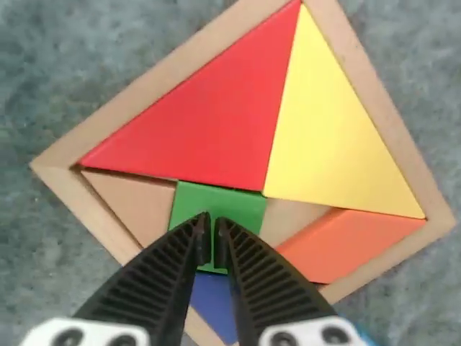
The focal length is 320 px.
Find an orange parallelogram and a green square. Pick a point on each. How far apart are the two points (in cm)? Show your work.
Orange parallelogram: pixel (346, 242), depth ≈ 13.4 cm
Green square: pixel (220, 206), depth ≈ 12.4 cm
Gap in the image plane ≈ 5.4 cm
Depth gap = 13.4 − 12.4 = 1.0 cm
Distance = √(gap in the image plane² + depth gap²) = √(5.4² + 1.0²) = 5.5 cm
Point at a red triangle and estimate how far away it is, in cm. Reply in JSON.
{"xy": [208, 122], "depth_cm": 11.6}
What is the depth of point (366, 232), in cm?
13.3
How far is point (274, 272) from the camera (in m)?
0.10
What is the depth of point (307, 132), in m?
0.12
